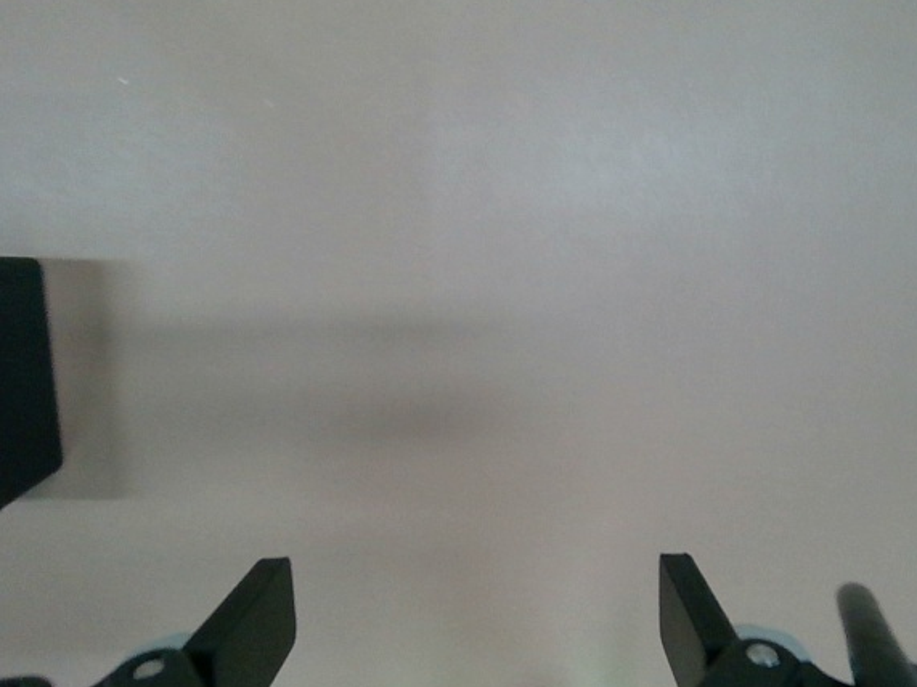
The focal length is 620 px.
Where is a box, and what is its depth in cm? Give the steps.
Position in the image: (24, 369)
Edge pixels: (32, 259), (32, 488)
Size in pixels = 488 − 259 = 229 px
Real size ≈ 22.5 cm
Distance = focal length × real size ÷ size in pixels = 620 × 22.5 ÷ 229 = 60.9 cm
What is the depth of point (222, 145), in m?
0.600
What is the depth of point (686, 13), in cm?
57.9
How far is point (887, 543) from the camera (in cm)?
67.2
